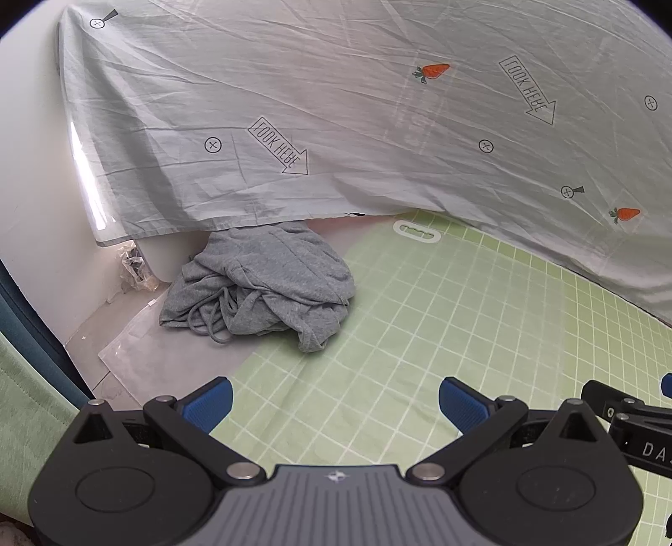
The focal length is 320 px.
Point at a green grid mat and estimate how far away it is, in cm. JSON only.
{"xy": [441, 336], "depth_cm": 43.1}
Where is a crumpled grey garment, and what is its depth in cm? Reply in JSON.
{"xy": [261, 286], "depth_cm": 41.3}
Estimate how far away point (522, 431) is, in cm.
8.0
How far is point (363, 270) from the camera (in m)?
0.528
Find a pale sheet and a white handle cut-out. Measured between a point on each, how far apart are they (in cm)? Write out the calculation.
Pale sheet: pixel (378, 105), depth ≈ 50.3 cm
White handle cut-out: pixel (417, 232), depth ≈ 60.5 cm
Offset in the image plane ≈ 24.6 cm
Depth offset = 60.5 - 50.3 = 10.2 cm
Total distance = sqrt(offset in the image plane^2 + depth offset^2) = sqrt(24.6^2 + 10.2^2) = 26.6 cm
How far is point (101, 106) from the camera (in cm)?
28.9
